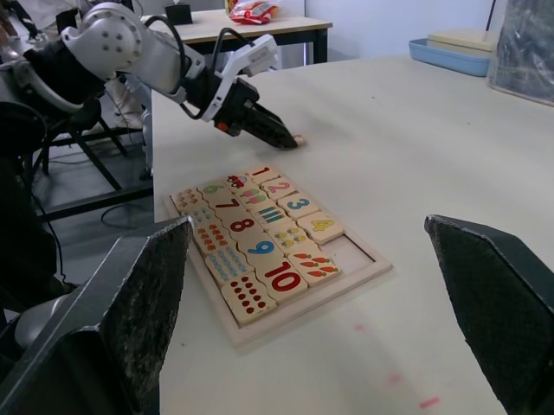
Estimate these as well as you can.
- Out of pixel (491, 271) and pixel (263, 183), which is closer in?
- Pixel (491, 271)
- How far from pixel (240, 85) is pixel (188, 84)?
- Approximately 5.8 cm
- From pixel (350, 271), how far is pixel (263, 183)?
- Approximately 14.1 cm
